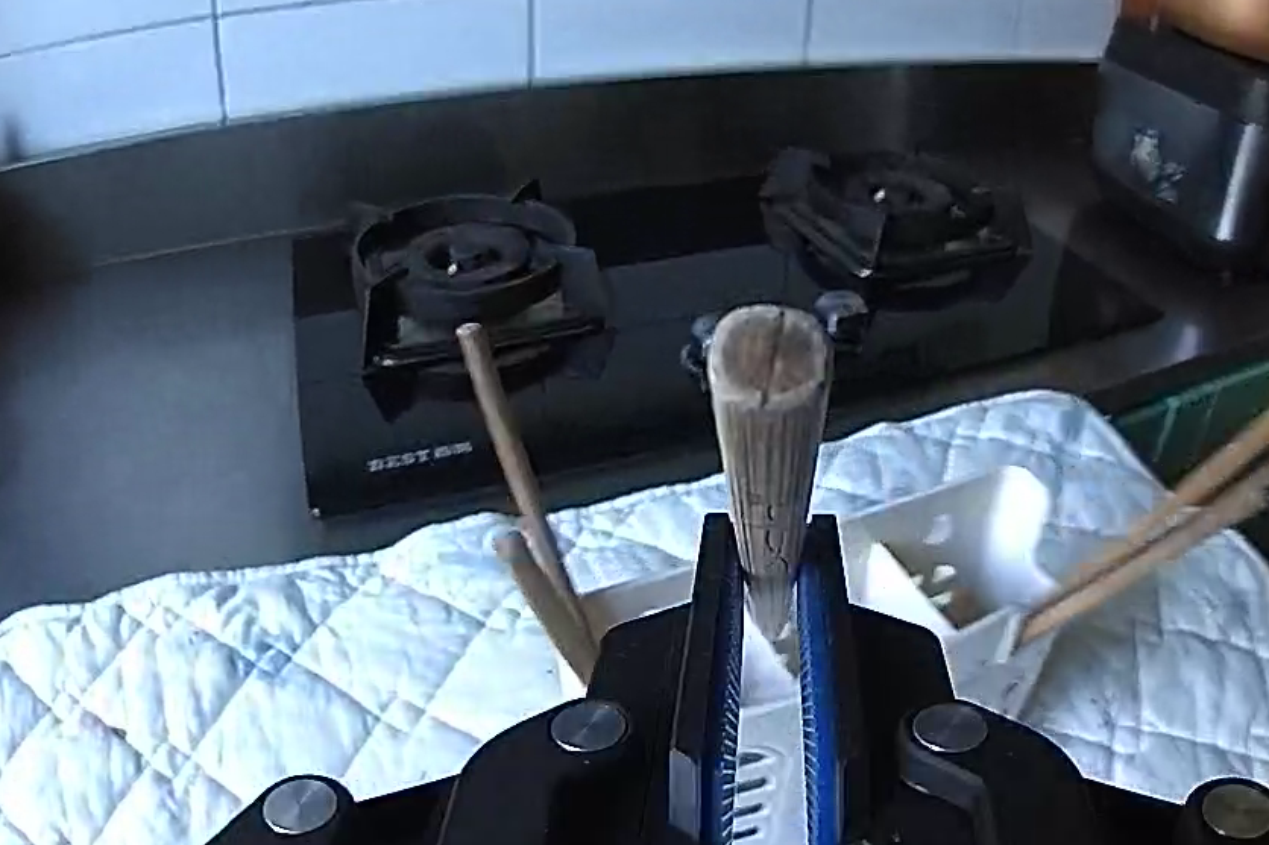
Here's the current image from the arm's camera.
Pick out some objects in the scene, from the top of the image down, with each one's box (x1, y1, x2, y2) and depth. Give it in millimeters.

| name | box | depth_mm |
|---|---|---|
| black gas stove | [293, 150, 1158, 516] | 743 |
| black kitchen appliance | [760, 150, 1029, 302] | 886 |
| black kitchen appliance | [346, 193, 609, 411] | 740 |

